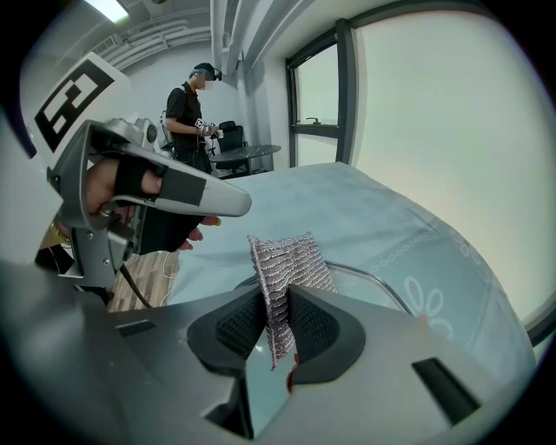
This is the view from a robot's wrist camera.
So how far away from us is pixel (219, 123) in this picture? 1953 millimetres
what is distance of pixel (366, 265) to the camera 201 millimetres
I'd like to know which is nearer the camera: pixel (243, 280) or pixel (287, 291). pixel (287, 291)
